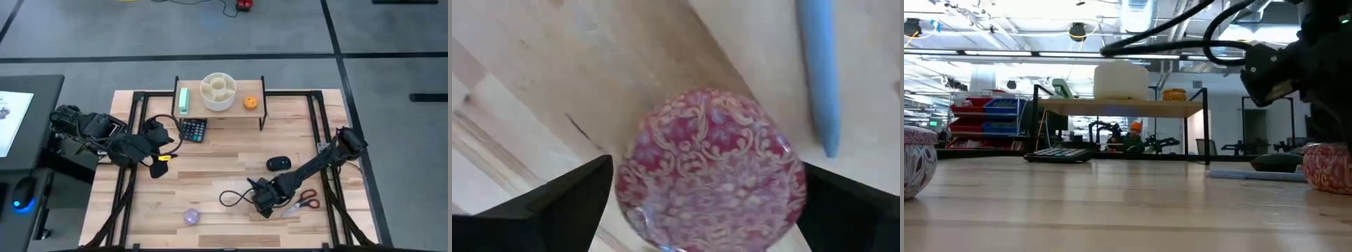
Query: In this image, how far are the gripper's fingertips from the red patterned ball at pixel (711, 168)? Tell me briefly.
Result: 1.4 in.
